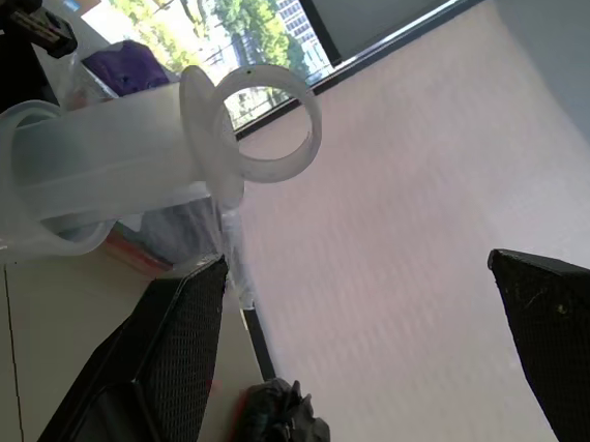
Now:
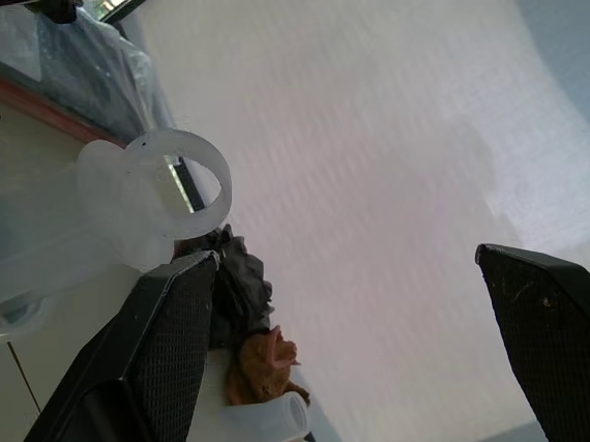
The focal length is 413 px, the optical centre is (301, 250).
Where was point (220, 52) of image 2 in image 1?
[298, 193]
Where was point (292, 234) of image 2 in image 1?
[357, 386]
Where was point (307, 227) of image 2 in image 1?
[375, 380]
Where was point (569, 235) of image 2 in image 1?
out of view
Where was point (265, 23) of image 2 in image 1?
[345, 171]
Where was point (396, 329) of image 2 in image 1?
out of view
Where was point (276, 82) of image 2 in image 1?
[352, 226]
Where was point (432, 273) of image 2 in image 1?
out of view
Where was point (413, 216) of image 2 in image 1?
[500, 384]
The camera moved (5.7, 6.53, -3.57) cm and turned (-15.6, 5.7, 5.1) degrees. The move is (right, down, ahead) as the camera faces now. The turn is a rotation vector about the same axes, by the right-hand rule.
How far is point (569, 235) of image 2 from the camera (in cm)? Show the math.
Same point in image 1: out of view, so can't triangulate
Depth by eye: about 71.7 cm
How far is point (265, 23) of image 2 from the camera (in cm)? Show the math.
Same point in image 1: (345, 171)
Lens distortion: small
With the camera's turn undone = (345, 171) rotated by (15.6, -5.7, -5.1) degrees = (293, 43)
Shift in x = 293 - 265 = 28 px
Pixels from centre = 293 - 301 = -8 px
Depth = (focal length * move right - pixels from centre * move ahead) / shift = (413 * 5.7 - (-8) * (-3.57)) / 28 = (2354.1 - 28.56) / 28 = 2325.54 / 28 = 83.1 cm
